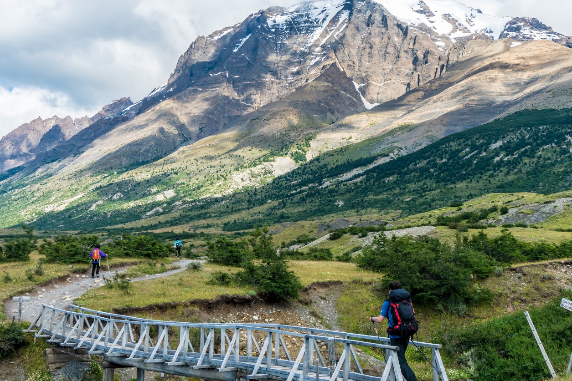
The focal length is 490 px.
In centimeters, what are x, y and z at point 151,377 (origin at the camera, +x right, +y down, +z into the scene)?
(-584, 820, 2352)

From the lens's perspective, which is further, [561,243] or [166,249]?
[166,249]

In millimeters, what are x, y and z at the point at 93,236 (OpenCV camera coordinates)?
(-18247, 4305, 50210)

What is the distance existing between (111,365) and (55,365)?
3.75 meters

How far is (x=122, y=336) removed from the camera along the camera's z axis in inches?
813

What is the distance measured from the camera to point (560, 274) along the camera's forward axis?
1337 inches

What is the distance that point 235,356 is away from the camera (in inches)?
669

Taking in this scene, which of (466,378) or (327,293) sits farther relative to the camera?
(327,293)

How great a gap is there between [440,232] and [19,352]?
130 feet

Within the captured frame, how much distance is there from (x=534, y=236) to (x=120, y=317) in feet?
124

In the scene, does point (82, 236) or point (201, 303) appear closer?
point (201, 303)

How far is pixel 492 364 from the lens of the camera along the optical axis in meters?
24.4

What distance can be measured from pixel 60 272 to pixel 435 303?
83.3 feet

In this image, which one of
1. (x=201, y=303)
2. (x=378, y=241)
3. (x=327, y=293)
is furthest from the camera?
(x=378, y=241)

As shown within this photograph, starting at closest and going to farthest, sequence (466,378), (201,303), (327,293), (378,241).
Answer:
(466,378) → (201,303) → (327,293) → (378,241)

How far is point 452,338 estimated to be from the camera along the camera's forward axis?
27.8m

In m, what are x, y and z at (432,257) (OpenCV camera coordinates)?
(10.31, 4.71, 34.16)

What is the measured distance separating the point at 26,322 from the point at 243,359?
11548mm

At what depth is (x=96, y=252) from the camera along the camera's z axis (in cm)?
3383

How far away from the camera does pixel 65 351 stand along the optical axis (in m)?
22.0

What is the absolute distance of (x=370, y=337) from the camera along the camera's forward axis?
13369 millimetres

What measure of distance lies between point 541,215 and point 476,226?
16665 millimetres

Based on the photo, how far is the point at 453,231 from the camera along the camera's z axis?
51.6m
